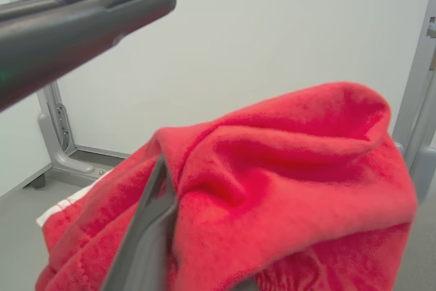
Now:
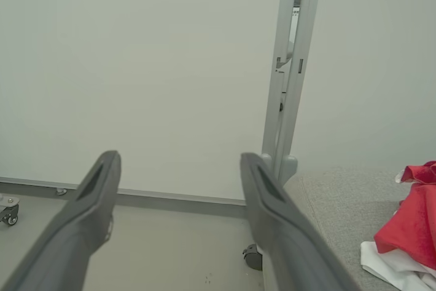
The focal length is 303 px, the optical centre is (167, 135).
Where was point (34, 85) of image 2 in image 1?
[125, 56]
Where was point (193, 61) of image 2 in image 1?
[309, 25]
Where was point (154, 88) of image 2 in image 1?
[257, 58]
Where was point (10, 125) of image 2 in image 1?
[101, 97]
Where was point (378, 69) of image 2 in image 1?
out of view
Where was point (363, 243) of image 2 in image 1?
out of view
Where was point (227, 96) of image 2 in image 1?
[352, 69]
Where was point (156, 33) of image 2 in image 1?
out of view
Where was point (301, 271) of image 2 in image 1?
on the gripper
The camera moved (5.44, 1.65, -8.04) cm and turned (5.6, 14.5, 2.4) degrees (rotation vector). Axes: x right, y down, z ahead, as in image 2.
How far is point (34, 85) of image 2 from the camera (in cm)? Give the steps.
Match in image 1: (125, 56)
Lens distortion: small
Corrected for the turn = (125, 56) rotated by (-5.6, -14.5, -2.4) degrees = (41, 86)
Parallax in x = 41 - 34 = 7 px, too small to triangulate
Depth by eye ≈ 89.1 cm
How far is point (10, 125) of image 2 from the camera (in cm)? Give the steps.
Match in image 1: (101, 97)
Lens distortion: small
Corrected for the turn = (101, 97) rotated by (-5.6, -14.5, -2.4) degrees = (14, 130)
Parallax in y = 130 - 125 = 5 px, too small to triangulate
Depth by eye ≈ 95.7 cm
